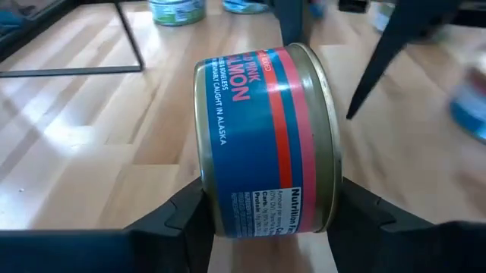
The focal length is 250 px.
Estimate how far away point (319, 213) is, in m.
0.083
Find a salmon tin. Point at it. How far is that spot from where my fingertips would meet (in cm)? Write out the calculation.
Where the fingertips would meet: at (267, 181), depth ~ 11.0 cm
Salmon tin: at (261, 140), depth ~ 7.6 cm
Forward = object depth - fingertip depth = 7.6 - 11.0 = -3.4 cm
Right of the fingertips ~ -0.5 cm
Down from the fingertips ~ -1.8 cm
Total distance = sqrt(forward**2 + right**2 + down**2) = sqrt((-3.4)**2 + (-0.5)**2 + (-1.8)**2) = 3.9 cm
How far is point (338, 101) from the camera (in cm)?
22.1
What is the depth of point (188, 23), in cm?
35.9
